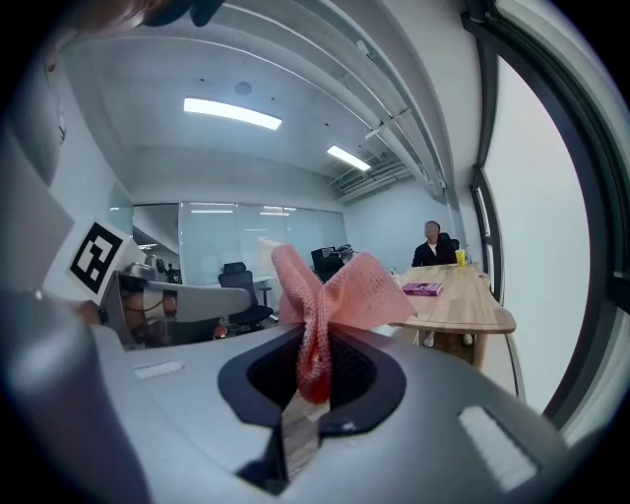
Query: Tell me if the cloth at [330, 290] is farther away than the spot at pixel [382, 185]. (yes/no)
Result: no
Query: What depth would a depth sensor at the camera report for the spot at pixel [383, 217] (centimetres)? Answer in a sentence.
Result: The estimated depth of the spot at pixel [383, 217] from the camera is 397 cm.
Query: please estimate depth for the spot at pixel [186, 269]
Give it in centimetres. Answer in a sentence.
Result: In camera coordinates, the spot at pixel [186, 269] has a depth of 206 cm.
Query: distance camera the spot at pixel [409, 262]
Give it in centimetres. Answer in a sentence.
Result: The distance from the camera to the spot at pixel [409, 262] is 349 cm.
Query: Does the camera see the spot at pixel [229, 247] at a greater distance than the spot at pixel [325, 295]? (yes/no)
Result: yes
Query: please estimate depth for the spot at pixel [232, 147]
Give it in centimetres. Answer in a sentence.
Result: From the look of it, the spot at pixel [232, 147] is 244 cm from the camera.
